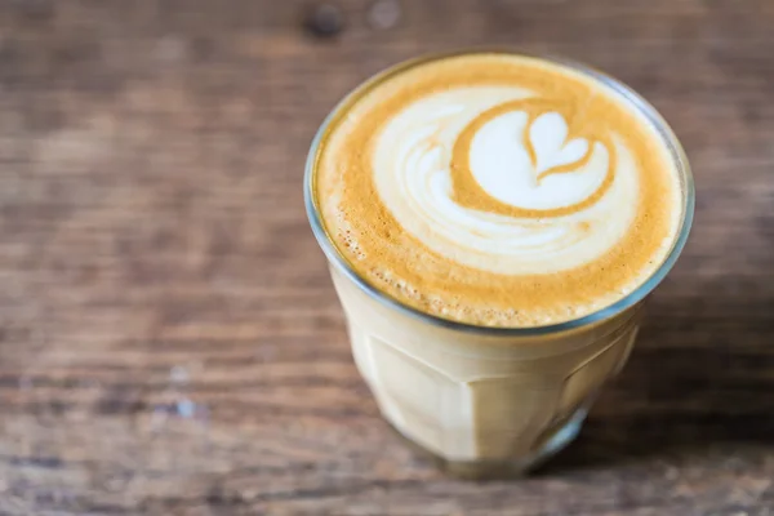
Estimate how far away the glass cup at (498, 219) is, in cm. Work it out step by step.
Endpoints: (498, 53), (498, 472)
Physical size ≈ 9.5 cm
Size in pixels = 472 - 53 = 419 px
Focal length ≈ 1380 px
Distance from the camera = focal length · physical size / size in pixels = 1380 · 9.5 / 419 = 31.3 cm
